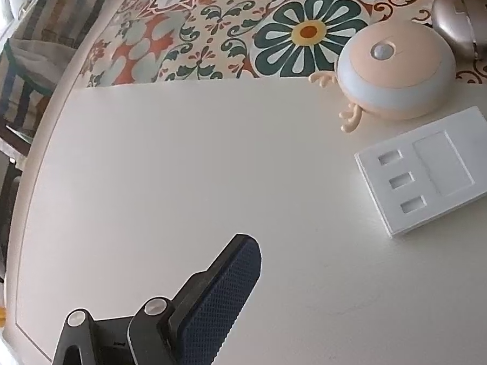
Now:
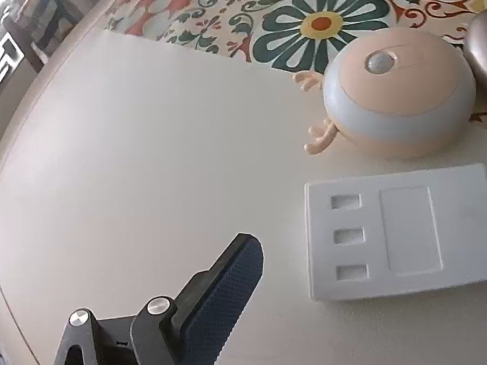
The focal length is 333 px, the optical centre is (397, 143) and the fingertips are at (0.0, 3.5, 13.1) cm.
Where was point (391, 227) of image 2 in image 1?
[429, 165]
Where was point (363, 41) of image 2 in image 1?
[359, 38]
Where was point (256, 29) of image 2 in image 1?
[251, 49]
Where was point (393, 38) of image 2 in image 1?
[382, 30]
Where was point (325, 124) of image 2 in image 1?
[351, 108]
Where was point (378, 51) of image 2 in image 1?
[378, 43]
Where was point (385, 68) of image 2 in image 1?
[388, 54]
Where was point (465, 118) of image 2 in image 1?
[453, 77]
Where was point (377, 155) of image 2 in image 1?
[398, 119]
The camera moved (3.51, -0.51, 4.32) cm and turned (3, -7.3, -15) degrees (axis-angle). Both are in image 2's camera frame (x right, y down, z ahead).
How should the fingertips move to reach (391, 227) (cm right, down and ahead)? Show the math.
Same point in image 1: (429, 165)
Lens distortion: small
Without the rotation = (429, 165) rotated by (-3, 7.3, 15) degrees = (463, 196)
Disparity in x = 463 - 391 = 72 px
Pixels from centre = 463 - 397 = 66 px
Depth = (focal length * move right - pixels from centre * move ahead) / disparity = (333 * 3.51 - 66 * 4.32) / 72 = (1168.83 - 285.12) / 72 = 883.71 / 72 = 12.3 cm
Right of the camera = (x - centre x) * depth / focal length = (391 - 397) * 12.3 / 333 = -0.2 cm
Down from the camera = (y - centre y) * depth / focal length = (227 - 143) * 12.3 / 333 = 3.1 cm
Offset = (right, down, depth) - fingertips = (-0.2, 3.1, 12.3) - (0.0, 3.5, 13.1) = (-0.2, -0.4, -0.8) cm
Would closing now pinch that exact spot? yes
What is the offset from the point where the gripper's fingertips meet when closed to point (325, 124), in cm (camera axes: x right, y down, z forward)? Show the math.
Same point in image 1: (351, 108)
Lens distortion: small
Without the rotation = (351, 108) rotated by (-3, 7.3, 15) degrees = (402, 121)
Disparity in x = 402 - 325 = 77 px
Pixels from centre = 402 - 397 = 5 px
Depth = (focal length * move right - pixels from centre * move ahead) / disparity = (333 * 3.51 - 5 * 4.32) / 77 = (1168.83 - 21.6) / 77 = 1147.23 / 77 = 14.9 cm
Right of the camera = (x - centre x) * depth / focal length = (325 - 397) * 14.9 / 333 = -3.2 cm
Down from the camera = (y - centre y) * depth / focal length = (124 - 143) * 14.9 / 333 = -0.9 cm
Offset = (right, down, depth) - fingertips = (-3.2, -0.9, 14.9) - (0.0, 3.5, 13.1) = (-3.2, -4.4, 1.8) cm
Would closing now pinch that exact spot? no
